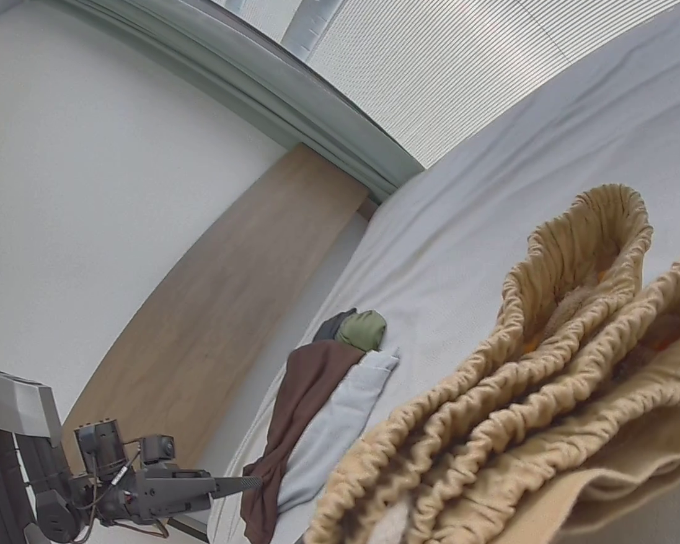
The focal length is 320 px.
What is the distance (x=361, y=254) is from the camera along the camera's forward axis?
1.142 m

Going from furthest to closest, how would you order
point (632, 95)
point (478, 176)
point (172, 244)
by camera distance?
point (172, 244) > point (478, 176) > point (632, 95)

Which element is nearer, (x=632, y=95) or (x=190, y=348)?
(x=632, y=95)

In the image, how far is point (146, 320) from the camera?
0.909 m

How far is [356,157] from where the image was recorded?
1.396 metres

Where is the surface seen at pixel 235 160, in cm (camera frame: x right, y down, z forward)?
(-44.4, -48.2, 136.4)

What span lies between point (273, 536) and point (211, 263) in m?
0.868

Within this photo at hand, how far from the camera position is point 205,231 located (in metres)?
1.114

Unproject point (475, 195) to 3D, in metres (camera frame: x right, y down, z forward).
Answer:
(0.264, -0.161, 0.615)

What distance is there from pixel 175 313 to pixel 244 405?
1.169ft

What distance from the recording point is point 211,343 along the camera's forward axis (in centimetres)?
95.8

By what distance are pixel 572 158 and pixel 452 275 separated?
261 mm

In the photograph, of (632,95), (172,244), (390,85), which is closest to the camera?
(632,95)

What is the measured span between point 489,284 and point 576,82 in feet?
2.149

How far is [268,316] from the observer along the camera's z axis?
1.072 m

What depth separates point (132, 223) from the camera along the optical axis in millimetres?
1057

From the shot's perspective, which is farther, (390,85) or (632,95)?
(390,85)

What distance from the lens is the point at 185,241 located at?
1.117m

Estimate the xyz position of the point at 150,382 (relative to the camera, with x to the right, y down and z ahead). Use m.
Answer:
(-0.562, 0.292, 0.836)

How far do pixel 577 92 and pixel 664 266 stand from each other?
0.607 m

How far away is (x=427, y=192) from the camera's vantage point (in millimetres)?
982

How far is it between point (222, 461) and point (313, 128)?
129.4 centimetres

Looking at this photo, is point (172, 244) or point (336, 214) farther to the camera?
point (336, 214)
